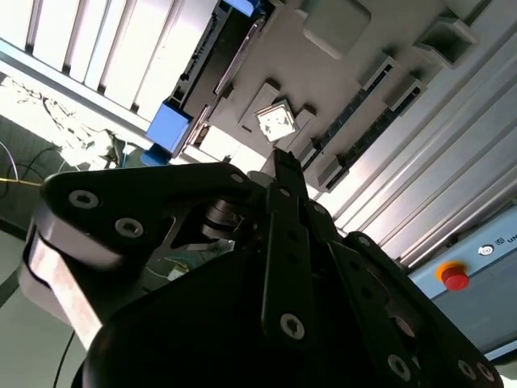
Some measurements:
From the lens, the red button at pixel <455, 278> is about 15.6 inches away.
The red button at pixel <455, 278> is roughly 1.1 inches across.
